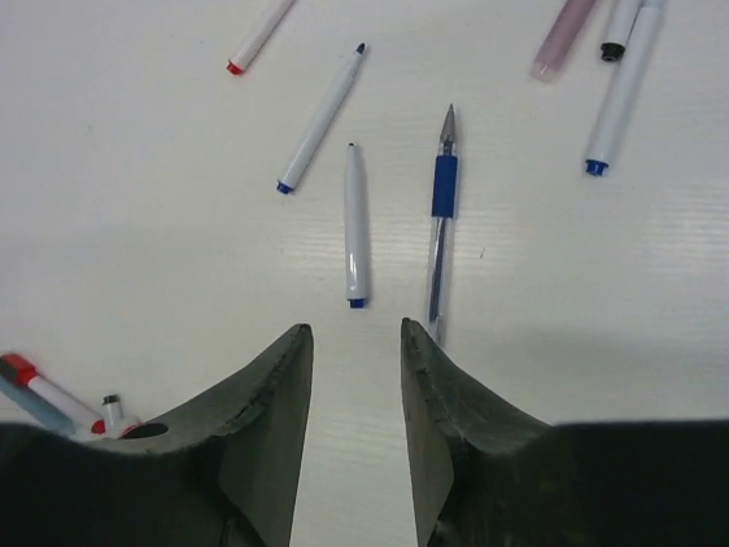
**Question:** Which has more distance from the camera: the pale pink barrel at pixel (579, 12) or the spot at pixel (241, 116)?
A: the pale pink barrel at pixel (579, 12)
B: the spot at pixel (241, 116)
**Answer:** B: the spot at pixel (241, 116)

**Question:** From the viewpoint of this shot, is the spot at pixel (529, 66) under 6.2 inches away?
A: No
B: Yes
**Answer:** A: No

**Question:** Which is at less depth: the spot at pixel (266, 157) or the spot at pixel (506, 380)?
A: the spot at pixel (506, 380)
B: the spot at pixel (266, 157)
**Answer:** A: the spot at pixel (506, 380)

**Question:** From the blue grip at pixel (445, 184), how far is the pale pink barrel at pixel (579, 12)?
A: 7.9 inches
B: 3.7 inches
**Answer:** B: 3.7 inches

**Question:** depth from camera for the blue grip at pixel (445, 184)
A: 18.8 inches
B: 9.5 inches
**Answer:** B: 9.5 inches

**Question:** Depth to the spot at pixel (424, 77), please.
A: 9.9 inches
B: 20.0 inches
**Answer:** A: 9.9 inches

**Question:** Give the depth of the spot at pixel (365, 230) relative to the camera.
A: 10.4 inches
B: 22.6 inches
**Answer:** A: 10.4 inches

